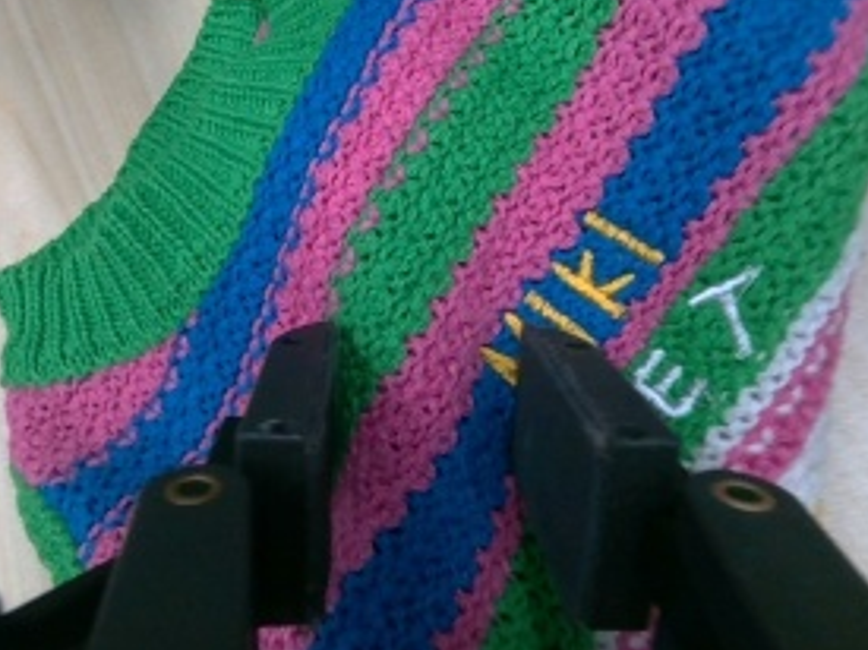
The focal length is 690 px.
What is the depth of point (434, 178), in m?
0.100
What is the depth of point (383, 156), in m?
0.103
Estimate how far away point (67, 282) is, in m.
0.131
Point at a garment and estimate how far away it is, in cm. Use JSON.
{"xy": [576, 149], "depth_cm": 9.7}
